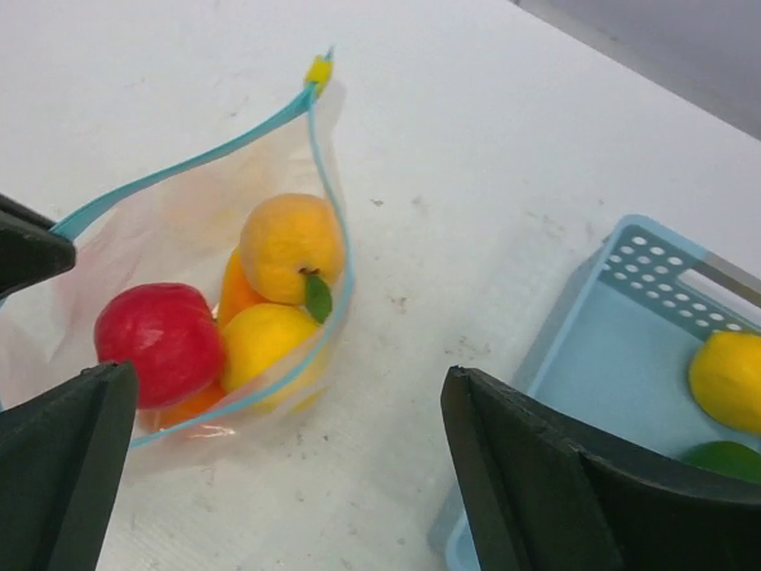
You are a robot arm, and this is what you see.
Prompt: How far is the yellow lemon located at (751, 383) displaced sideways from the gripper fingers? Round it.
Response: About 33 cm to the right, I think.

Prompt: Give the depth of the yellow lemon located at (751, 383) relative to the camera. Round it.
Response: I'd say 39 cm.

Prompt: Relative to the hand, does the red fruit located at (157, 332) fall on the left or right?
Response: The answer is left.

Prompt: Give me the range from the camera to the red fruit located at (157, 332). Round it.
Response: 30 cm.

